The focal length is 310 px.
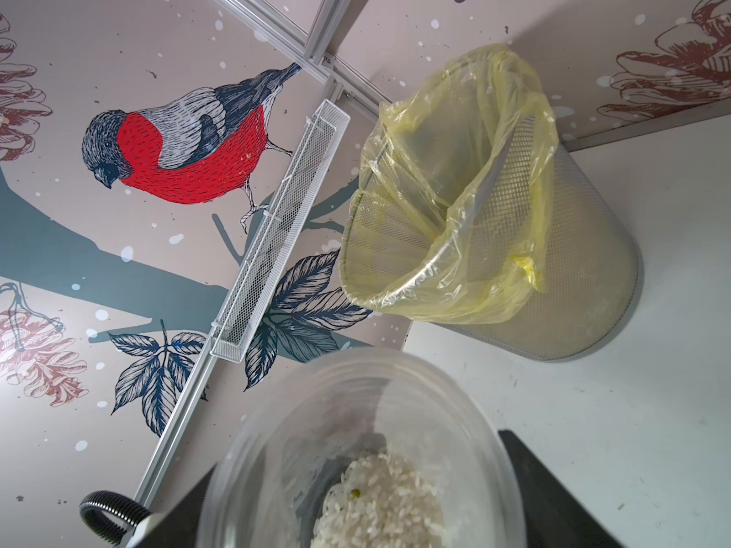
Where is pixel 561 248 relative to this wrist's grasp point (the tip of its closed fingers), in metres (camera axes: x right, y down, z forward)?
(0.174, -0.071, 0.176)

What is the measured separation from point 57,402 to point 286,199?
0.488 metres

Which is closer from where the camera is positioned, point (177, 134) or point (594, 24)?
point (594, 24)

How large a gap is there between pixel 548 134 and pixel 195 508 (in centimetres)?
25.2

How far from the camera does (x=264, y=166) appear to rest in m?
0.613

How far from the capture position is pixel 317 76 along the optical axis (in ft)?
2.067

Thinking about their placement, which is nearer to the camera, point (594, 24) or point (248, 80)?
point (594, 24)

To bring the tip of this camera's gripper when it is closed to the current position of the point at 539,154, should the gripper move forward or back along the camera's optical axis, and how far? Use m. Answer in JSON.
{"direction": "forward", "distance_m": 0.120}

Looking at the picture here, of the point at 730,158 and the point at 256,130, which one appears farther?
the point at 256,130

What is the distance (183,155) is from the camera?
561 millimetres

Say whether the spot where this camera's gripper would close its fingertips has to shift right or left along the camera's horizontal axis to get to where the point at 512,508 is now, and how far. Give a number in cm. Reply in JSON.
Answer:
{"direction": "right", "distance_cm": 3.0}

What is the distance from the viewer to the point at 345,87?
625 millimetres

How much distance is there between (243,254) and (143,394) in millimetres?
291

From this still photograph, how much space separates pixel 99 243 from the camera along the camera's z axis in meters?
0.529

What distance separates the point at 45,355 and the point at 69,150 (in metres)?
0.307

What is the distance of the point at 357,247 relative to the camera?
1.370 feet

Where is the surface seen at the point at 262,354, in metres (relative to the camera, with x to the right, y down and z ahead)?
(-0.212, 0.156, 0.652)

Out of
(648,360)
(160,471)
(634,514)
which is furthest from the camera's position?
(160,471)

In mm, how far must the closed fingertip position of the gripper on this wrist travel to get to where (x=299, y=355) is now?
615

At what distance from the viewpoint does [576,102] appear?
0.463m

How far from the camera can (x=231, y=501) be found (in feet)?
0.252

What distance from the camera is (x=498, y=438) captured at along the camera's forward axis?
85 millimetres

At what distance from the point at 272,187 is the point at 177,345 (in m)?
0.329

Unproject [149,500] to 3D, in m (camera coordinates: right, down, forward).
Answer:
(-0.384, 0.378, 0.570)

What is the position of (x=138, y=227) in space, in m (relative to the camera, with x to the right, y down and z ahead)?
(-0.391, -0.075, 0.547)

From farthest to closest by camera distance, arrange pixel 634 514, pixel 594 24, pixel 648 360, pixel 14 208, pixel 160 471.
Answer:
pixel 160 471 > pixel 14 208 > pixel 594 24 > pixel 648 360 > pixel 634 514

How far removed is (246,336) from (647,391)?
1.797 ft
